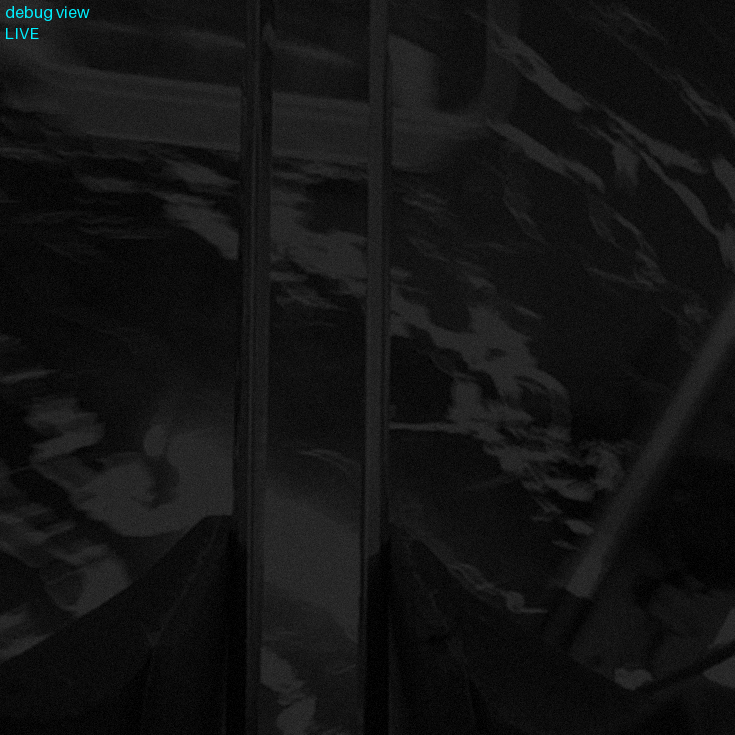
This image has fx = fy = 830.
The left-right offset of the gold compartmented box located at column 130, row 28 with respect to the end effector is 8 cm to the left.
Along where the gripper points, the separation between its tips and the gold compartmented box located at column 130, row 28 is 26 cm.
